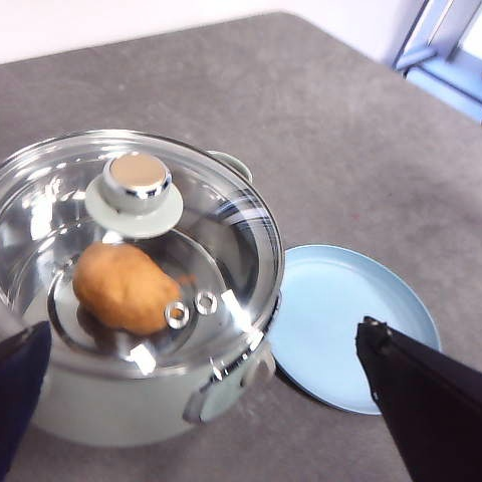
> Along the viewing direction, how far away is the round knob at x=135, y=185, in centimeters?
30.7cm.
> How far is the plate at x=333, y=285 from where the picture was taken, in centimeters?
53.2cm.
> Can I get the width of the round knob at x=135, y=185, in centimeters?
4.5cm.
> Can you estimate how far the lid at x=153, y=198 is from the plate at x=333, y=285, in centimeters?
29.9cm.
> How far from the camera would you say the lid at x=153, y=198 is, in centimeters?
31.1cm.
